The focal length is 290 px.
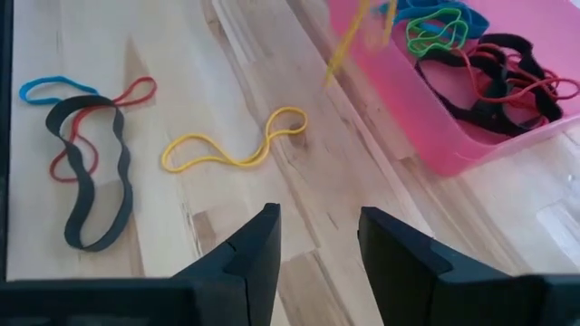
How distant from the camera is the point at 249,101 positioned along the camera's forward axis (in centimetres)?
29.2

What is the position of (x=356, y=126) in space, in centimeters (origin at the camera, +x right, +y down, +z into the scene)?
(5.8, -3.6, 28.1)

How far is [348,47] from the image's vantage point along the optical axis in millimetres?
323

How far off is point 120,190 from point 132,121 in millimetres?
71

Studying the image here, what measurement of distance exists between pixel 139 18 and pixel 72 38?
7.6 centimetres

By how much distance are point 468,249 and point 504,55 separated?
0.650 ft

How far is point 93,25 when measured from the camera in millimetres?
340

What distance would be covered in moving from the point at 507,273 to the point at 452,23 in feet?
0.848

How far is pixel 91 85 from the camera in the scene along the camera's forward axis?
0.298 metres

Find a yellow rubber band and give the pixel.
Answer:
(349,41)

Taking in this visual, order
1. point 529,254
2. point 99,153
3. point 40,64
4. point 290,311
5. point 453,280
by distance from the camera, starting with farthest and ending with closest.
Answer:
point 40,64
point 99,153
point 529,254
point 290,311
point 453,280

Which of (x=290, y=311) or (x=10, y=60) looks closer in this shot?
(x=290, y=311)

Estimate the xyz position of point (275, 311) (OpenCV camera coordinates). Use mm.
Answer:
(-14, 105, 207)

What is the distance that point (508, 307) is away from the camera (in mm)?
41

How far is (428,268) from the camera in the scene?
0.061 metres

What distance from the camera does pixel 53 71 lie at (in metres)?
0.306

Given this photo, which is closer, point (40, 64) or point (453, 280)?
point (453, 280)

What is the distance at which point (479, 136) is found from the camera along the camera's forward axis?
27.6cm

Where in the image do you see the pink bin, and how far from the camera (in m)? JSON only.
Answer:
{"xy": [453, 136], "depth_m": 0.211}
